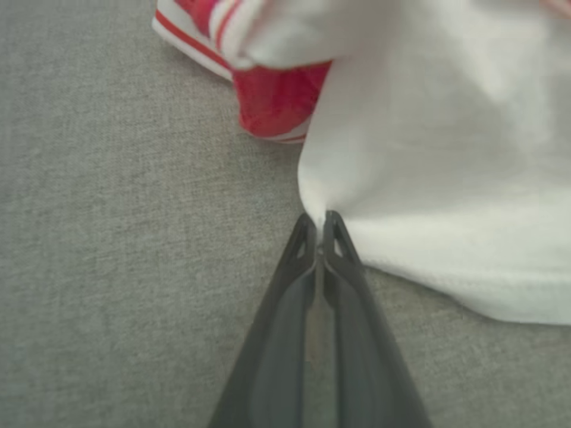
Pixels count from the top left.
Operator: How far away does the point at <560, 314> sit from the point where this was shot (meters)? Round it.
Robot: 0.08 meters
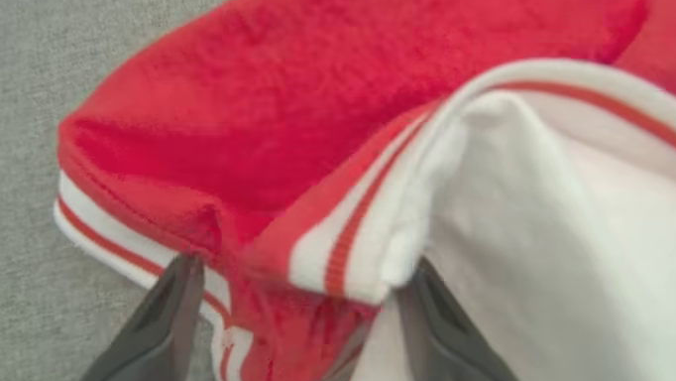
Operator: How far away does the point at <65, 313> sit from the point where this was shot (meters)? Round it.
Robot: 0.12 meters
